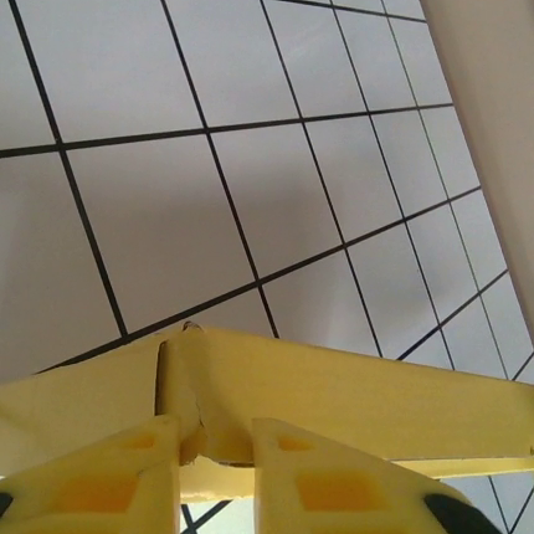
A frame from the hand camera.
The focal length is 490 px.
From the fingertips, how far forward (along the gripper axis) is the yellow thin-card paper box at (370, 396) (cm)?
3.4 centimetres
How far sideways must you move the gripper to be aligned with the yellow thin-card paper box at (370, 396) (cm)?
Right 4.3 centimetres
